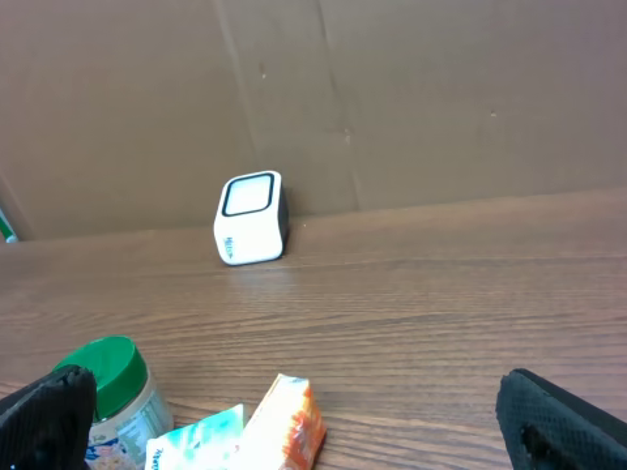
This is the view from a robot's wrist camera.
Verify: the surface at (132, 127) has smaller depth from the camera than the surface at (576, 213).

No

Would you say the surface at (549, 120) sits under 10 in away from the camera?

No

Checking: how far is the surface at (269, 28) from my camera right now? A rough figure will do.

About 23 in

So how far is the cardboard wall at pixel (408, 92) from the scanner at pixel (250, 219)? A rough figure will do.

About 11 in

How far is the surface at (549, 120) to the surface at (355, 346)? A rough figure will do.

About 15 in

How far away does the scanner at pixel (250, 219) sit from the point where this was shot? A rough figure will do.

About 22 in

